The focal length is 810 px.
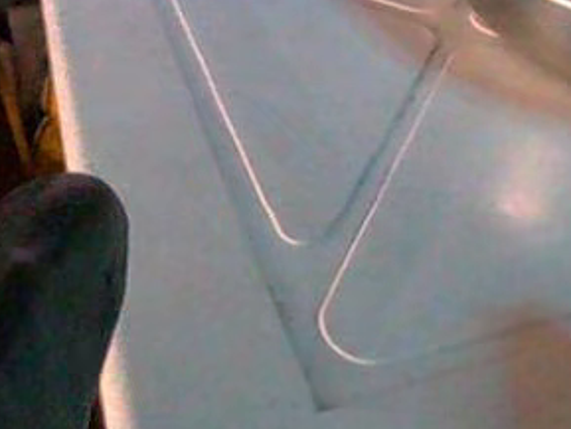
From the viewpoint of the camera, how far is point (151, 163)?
0.510ft

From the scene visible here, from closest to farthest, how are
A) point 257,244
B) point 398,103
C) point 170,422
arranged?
point 170,422 < point 257,244 < point 398,103

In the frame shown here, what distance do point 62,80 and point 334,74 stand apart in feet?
0.202

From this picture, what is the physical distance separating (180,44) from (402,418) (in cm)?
11.0

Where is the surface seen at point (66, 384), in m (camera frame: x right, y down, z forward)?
(-0.022, 0.017, 0.081)

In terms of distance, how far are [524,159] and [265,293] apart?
0.062 metres

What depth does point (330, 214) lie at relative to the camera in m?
0.144

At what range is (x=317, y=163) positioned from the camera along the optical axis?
6.05 inches

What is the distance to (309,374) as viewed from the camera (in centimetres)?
12.0

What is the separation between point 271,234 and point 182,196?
0.063ft

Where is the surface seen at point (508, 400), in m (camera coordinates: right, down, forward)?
(0.032, 0.027, 0.115)

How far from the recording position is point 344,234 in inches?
5.55

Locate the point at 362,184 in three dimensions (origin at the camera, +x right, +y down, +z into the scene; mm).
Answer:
(14, -6, 150)

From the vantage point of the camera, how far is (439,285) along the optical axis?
0.436 ft

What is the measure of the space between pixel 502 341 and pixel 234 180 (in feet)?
0.187

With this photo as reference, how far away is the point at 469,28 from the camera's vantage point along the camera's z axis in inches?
7.62

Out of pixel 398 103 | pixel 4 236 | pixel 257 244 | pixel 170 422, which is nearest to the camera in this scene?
pixel 4 236

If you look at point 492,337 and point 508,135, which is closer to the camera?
point 492,337

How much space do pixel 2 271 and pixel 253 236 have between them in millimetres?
67

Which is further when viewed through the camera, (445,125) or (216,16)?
(216,16)

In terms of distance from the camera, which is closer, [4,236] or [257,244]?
[4,236]

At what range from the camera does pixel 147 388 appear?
117mm

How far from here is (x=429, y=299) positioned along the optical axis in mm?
131
